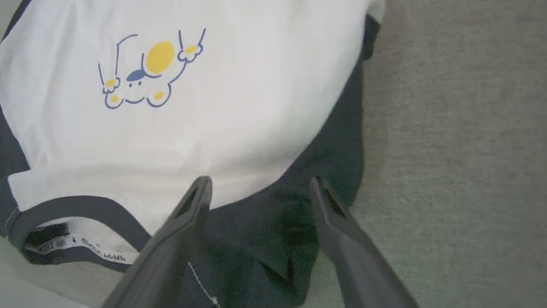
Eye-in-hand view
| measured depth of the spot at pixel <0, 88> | 8.0 inches |
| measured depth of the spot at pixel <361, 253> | 2.7 inches |
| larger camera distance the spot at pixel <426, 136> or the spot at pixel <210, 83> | the spot at pixel <210, 83> |
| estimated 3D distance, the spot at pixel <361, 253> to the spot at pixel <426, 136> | 2.9 inches |
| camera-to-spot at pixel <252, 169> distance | 4.5 inches |
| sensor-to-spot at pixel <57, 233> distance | 6.3 inches |
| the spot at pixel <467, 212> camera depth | 4.3 inches |
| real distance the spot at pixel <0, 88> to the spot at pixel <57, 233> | 6.2 inches |
